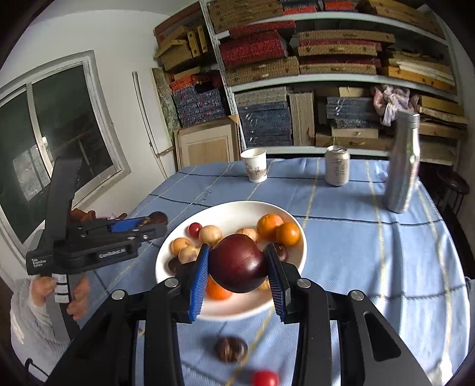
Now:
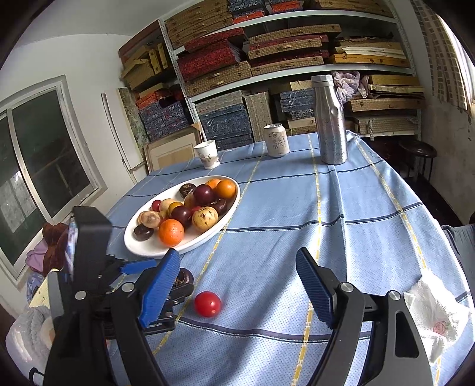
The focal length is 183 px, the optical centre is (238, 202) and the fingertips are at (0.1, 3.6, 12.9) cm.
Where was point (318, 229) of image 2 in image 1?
[381, 304]
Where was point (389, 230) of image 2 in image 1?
[434, 312]
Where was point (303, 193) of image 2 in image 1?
[368, 249]
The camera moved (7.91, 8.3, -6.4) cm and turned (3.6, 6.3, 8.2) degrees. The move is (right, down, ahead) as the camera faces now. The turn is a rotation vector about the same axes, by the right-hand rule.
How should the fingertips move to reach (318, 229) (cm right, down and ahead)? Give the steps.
Same point in image 1: (381, 304)
Lens distortion: too large to triangulate
Depth ≈ 23.8 cm
Right of the camera ≈ 11.2 cm
Down from the camera ≈ 3.7 cm
From the fingertips = (right, down, depth) - fingertips = (11.2, 3.7, 23.8) - (0.1, 3.6, 12.9) = (11.1, 0.1, 10.9) cm
Is that point where the fingertips would close? no
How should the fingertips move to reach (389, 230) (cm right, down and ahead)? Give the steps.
Same point in image 1: (434, 312)
Lens distortion: too large to triangulate
Depth ≈ 18.4 cm
Right of the camera ≈ 20.6 cm
Down from the camera ≈ 3.9 cm
From the fingertips = (right, down, depth) - fingertips = (20.6, 3.9, 18.4) - (0.1, 3.6, 12.9) = (20.5, 0.3, 5.5) cm
Is that point where the fingertips would close? no
